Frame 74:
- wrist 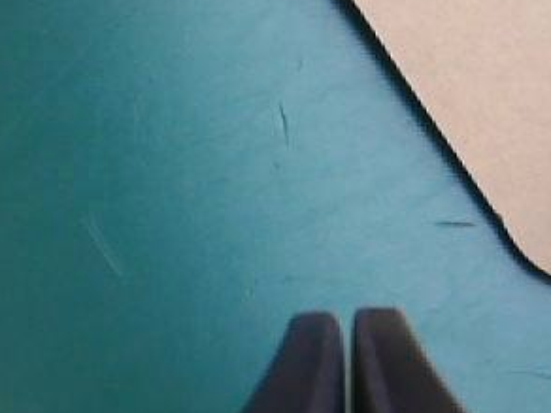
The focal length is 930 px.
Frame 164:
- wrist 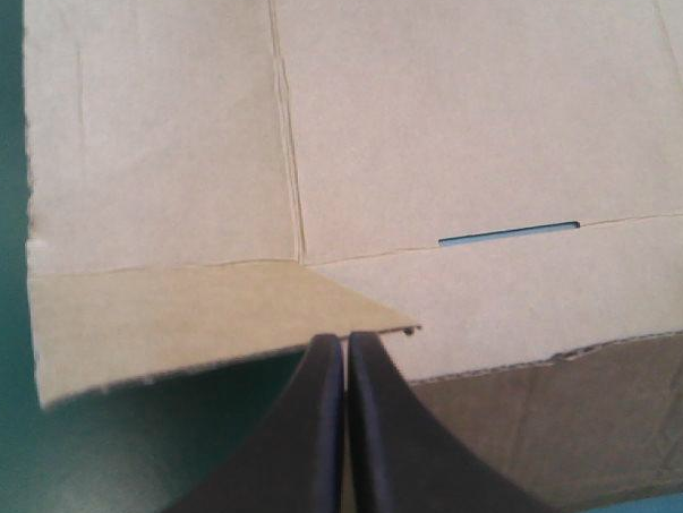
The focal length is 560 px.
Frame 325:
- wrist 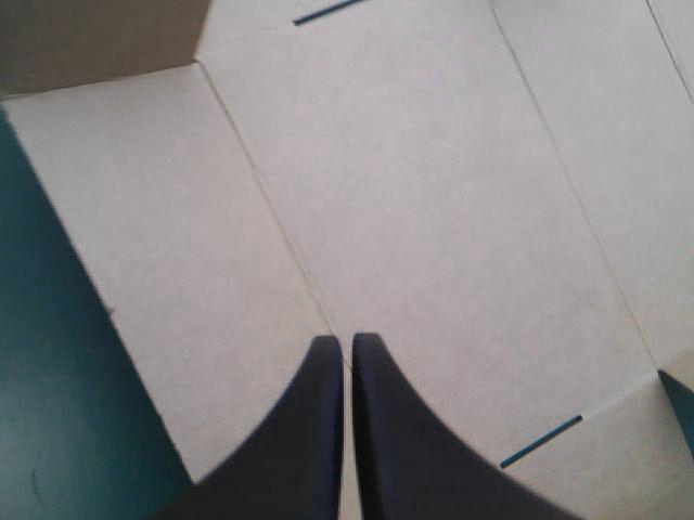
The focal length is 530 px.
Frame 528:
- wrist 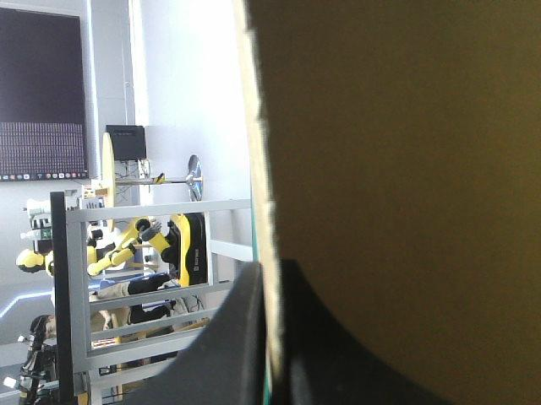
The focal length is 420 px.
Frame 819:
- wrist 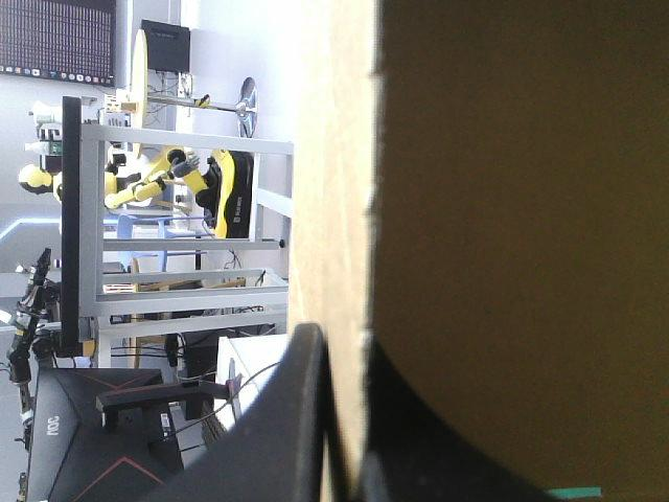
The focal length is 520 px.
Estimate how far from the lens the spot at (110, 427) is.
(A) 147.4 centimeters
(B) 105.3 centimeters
A
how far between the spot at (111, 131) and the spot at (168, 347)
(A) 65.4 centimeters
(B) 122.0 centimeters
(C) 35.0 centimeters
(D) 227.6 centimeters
B
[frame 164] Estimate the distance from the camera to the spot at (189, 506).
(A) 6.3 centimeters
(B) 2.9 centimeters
A
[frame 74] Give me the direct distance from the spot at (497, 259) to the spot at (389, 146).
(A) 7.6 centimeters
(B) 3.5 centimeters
B
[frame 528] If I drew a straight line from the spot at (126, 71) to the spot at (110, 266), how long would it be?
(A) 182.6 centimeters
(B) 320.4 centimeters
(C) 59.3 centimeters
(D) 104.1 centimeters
B
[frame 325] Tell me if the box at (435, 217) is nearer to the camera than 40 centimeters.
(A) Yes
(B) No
A
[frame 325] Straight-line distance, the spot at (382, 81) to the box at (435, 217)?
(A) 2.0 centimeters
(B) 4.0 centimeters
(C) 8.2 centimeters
C
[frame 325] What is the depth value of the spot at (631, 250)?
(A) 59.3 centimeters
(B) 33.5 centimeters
B
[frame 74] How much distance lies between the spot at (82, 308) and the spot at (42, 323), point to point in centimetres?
0.9 centimeters
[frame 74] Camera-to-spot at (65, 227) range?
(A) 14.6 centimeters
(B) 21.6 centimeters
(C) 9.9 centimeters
B
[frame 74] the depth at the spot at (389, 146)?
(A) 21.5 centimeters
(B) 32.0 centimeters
A
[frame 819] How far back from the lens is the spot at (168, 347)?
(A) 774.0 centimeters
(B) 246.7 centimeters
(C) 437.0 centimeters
B
